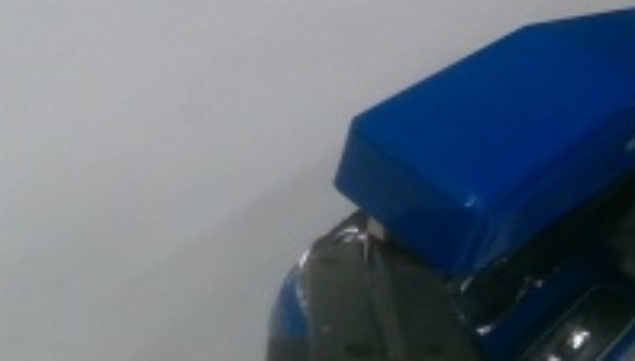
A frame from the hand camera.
Question: Depth difference? the spot at (x=288, y=275) vs. the blue stapler at pixel (x=556, y=114). Tell me briefly.
Answer: 4.8 cm more distance.

Question: Depth difference? the spot at (x=49, y=24) vs. the spot at (x=543, y=172). Tell me briefly.
Answer: 12.2 cm more distance.

Question: Depth difference? the spot at (x=456, y=98) vs. the spot at (x=433, y=294). Tell me briefly.
Answer: 2.4 cm more distance.

Question: How far away from the viewer does the spot at (x=607, y=66) sit? Tell me briefly.
Answer: About 10.5 cm from the camera.

Question: What's the distance to the spot at (x=385, y=230) from the camera position? Tell me briefly.
Answer: Approximately 9.3 cm.

Question: how far between the spot at (x=288, y=275) and the blue stapler at pixel (x=556, y=114)
Tell me briefly.
Answer: My estimate is 6.8 cm.

